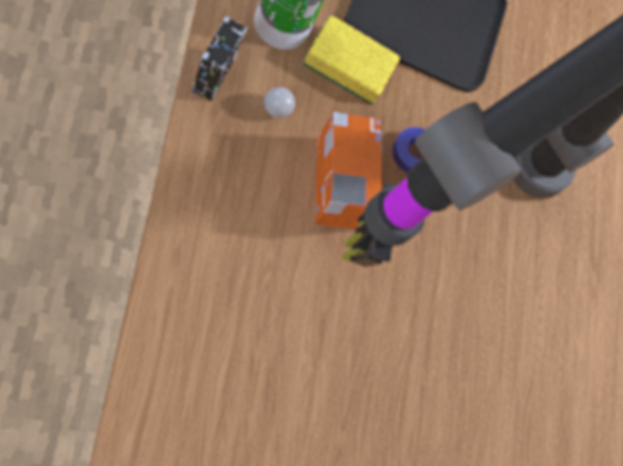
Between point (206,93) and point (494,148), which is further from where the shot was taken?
point (206,93)
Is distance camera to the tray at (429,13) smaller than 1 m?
Nope.
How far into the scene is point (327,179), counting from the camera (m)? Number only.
1.31
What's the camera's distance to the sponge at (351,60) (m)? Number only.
1.41
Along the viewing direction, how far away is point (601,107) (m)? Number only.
1.19
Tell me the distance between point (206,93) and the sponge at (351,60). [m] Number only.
0.20
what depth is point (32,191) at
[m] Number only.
2.24
